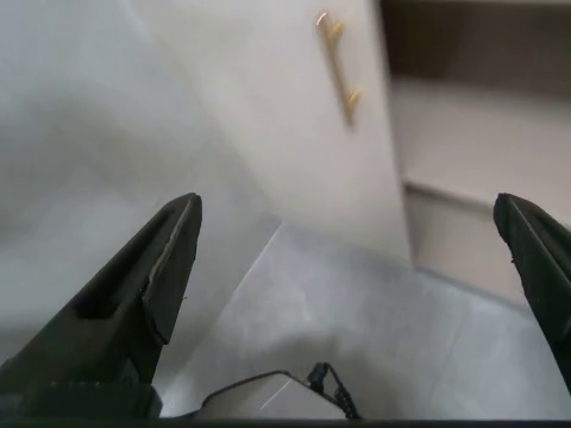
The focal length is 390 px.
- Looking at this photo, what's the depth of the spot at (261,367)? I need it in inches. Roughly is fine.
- 36 in
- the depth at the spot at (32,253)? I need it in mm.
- 663 mm
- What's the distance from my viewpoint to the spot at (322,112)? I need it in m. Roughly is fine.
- 0.49 m
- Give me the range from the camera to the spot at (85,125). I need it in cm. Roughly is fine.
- 65 cm
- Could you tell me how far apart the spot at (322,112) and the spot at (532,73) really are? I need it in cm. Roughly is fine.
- 39 cm
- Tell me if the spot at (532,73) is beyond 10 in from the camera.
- Yes
